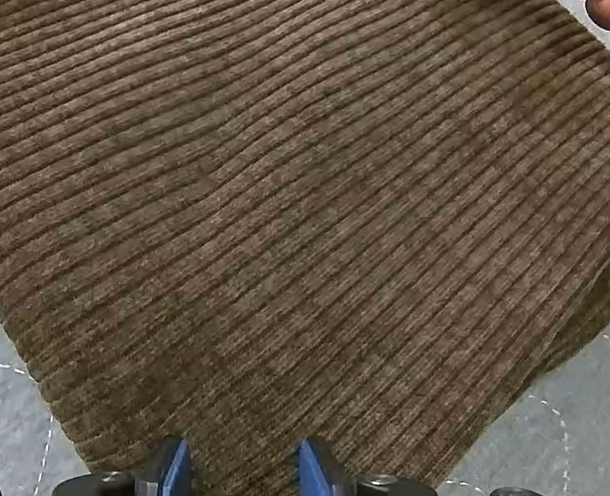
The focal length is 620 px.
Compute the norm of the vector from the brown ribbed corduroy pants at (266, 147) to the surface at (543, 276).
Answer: 10.0 centimetres
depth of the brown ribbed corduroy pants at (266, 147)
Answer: 18.4 centimetres
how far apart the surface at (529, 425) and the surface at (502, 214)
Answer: 8.8 centimetres
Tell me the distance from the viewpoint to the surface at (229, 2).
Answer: 20.5 centimetres
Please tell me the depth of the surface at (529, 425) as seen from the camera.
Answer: 22.7 centimetres
